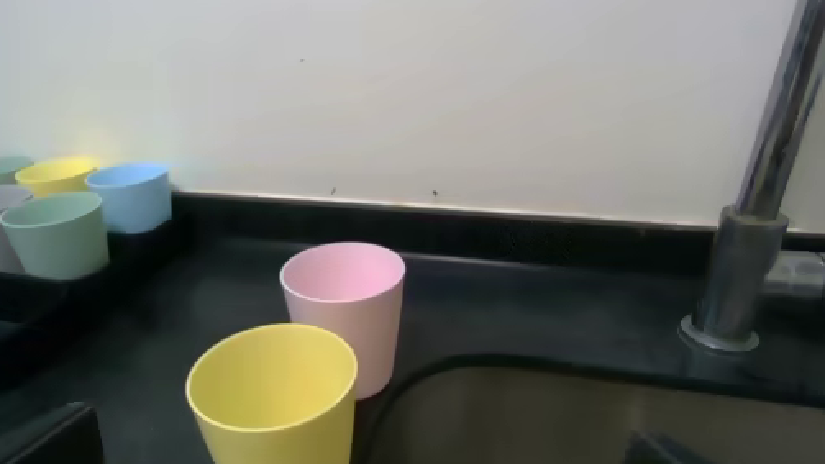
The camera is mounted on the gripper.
Would it be a mistake to describe the faucet as being to the left of the pink cup in this photo? Answer: Yes
To get the faucet farther from the gripper, should someone slide it right or left in the camera image? Answer: Right
